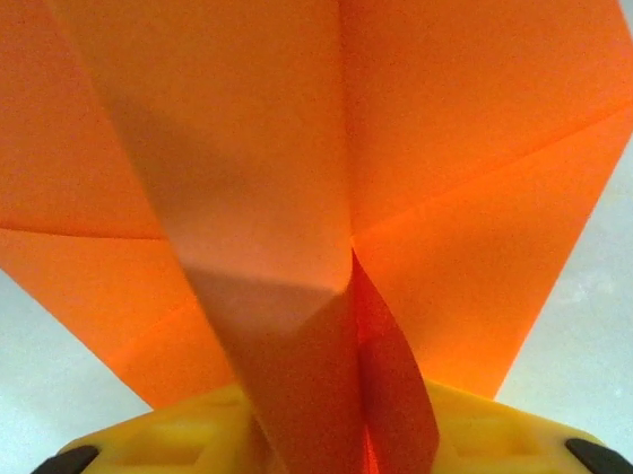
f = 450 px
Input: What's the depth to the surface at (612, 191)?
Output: About 0.082 m
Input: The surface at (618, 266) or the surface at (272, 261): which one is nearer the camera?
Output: The surface at (272, 261)
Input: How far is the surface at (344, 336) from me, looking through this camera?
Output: About 0.077 m
